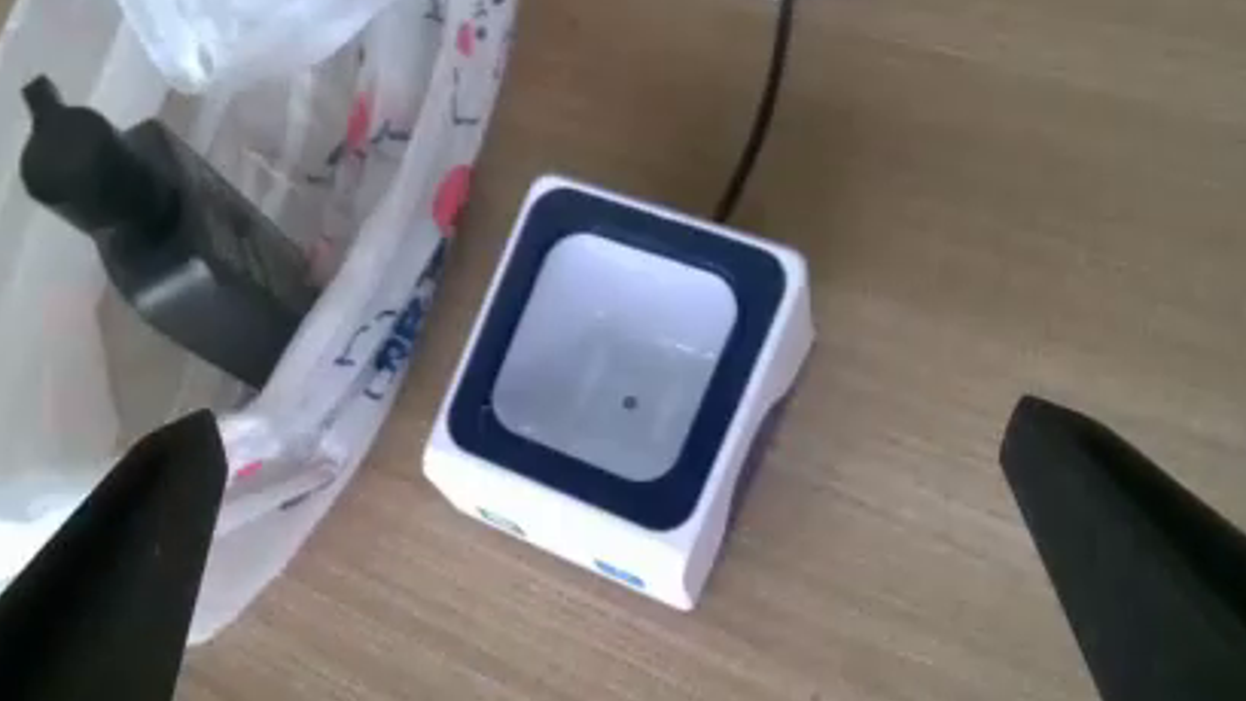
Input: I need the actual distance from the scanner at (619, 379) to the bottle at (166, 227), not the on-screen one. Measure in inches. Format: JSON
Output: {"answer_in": 5.9}
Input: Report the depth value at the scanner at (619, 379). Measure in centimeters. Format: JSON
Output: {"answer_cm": 31.4}
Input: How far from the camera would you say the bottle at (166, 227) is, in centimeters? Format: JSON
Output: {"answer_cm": 31.1}
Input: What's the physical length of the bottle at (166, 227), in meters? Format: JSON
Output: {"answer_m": 0.106}
